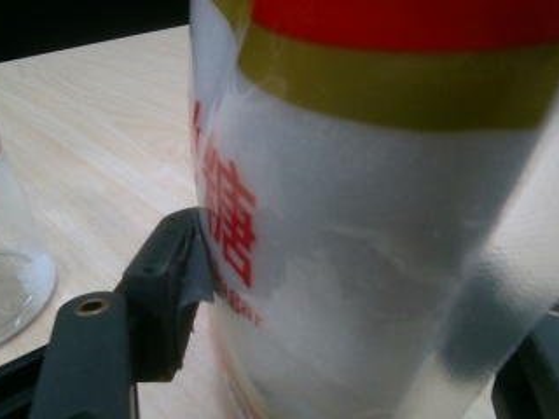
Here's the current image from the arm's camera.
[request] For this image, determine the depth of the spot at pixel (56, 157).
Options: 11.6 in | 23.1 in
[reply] 11.6 in
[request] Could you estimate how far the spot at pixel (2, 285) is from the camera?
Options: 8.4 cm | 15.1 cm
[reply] 15.1 cm
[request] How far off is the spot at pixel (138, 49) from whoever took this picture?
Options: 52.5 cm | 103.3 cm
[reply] 52.5 cm
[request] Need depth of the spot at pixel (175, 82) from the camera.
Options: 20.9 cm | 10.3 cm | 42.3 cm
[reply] 42.3 cm
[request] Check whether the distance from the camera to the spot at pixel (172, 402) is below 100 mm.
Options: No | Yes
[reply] No
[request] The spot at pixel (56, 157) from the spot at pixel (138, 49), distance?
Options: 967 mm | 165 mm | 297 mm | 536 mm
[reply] 297 mm
